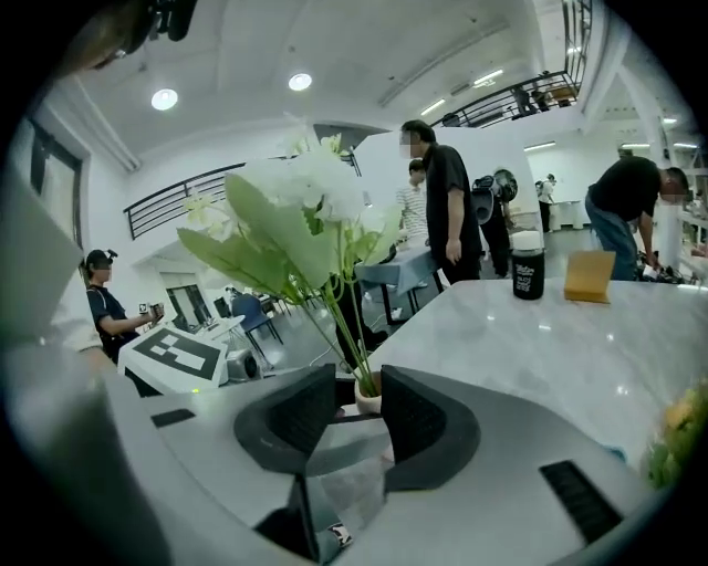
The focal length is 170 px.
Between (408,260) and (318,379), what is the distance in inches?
41.47

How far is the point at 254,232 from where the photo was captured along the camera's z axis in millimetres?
88

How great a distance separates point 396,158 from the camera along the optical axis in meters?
3.21

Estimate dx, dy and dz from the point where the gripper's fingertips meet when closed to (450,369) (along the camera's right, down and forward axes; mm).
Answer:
(164, 89, 136)

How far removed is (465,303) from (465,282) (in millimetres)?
152

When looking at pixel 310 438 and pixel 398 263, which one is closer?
pixel 310 438

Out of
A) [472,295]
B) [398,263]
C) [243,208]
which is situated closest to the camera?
[243,208]

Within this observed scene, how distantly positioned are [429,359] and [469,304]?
0.711 feet

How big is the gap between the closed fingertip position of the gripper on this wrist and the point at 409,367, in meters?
0.23

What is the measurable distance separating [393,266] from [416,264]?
0.529ft

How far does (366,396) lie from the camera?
0.420 ft

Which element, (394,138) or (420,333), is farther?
(394,138)

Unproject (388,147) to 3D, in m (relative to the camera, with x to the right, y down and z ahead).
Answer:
(0.734, -3.243, 3.226)

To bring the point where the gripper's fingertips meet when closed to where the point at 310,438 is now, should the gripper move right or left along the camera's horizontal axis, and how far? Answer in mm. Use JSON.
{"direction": "left", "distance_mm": 19}

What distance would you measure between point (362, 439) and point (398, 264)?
0.95 metres

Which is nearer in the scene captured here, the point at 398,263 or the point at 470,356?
the point at 470,356

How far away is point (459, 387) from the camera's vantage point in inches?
2.66

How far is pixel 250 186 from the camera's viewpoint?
5.8cm

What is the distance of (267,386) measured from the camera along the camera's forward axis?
0.07m

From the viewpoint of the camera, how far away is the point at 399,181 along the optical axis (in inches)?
132.84

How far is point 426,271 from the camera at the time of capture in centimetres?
113.0

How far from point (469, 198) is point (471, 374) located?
3.082 feet

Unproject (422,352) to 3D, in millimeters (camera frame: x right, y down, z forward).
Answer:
(129, 133, 309)

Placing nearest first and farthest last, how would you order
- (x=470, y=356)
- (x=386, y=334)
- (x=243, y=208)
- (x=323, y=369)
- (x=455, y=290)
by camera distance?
1. (x=243, y=208)
2. (x=323, y=369)
3. (x=470, y=356)
4. (x=455, y=290)
5. (x=386, y=334)

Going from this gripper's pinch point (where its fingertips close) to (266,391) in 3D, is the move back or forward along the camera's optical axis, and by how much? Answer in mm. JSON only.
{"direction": "back", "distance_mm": 44}

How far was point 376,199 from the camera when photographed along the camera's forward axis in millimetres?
4053

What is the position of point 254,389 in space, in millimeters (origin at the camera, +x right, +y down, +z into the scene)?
(-47, 48, 62)
